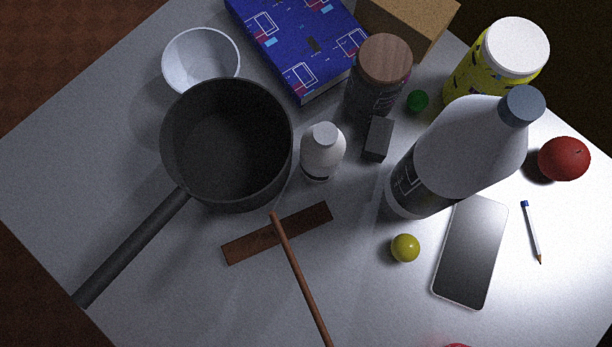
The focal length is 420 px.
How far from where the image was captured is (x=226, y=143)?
0.63 meters

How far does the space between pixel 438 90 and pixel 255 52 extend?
0.30m

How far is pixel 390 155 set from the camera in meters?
0.64

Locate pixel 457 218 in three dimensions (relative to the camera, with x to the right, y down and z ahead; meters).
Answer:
(0.218, 0.065, 0.605)

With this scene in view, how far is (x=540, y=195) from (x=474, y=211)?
0.11 m

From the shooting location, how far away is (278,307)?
57.5 centimetres

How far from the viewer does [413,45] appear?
64.5 cm

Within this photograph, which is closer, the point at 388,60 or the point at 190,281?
the point at 388,60

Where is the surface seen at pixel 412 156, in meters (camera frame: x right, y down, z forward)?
(0.120, -0.019, 0.476)

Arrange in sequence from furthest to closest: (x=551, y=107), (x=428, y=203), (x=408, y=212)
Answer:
1. (x=551, y=107)
2. (x=408, y=212)
3. (x=428, y=203)

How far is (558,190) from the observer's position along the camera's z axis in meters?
0.63

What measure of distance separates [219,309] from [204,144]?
237 mm

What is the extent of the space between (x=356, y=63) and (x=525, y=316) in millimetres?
416

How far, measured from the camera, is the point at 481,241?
0.60m

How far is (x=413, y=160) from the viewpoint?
1.547ft

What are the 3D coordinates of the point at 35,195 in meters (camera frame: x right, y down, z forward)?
(-0.389, 0.032, 0.604)

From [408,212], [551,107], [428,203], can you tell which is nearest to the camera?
[428,203]

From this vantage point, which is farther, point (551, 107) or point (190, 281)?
point (551, 107)

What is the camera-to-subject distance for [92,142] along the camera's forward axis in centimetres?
62.6

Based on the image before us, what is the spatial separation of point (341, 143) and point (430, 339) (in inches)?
11.57

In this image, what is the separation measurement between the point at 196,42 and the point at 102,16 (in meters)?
0.93

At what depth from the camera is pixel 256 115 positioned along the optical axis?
0.64 meters

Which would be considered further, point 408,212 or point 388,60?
point 408,212
